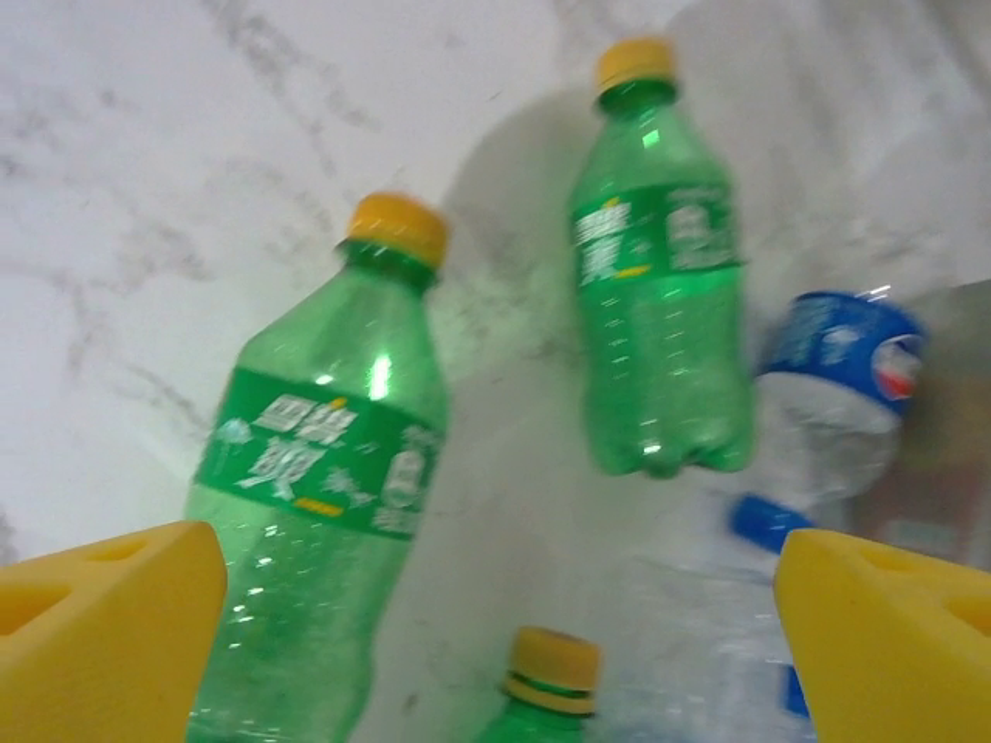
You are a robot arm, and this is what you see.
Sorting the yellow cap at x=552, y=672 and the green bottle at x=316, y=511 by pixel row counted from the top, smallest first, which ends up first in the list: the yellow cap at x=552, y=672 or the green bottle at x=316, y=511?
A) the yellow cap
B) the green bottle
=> B
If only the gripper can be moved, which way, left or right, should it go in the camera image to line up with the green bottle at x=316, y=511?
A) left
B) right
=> A
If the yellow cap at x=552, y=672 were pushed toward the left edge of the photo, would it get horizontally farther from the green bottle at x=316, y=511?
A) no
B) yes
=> A
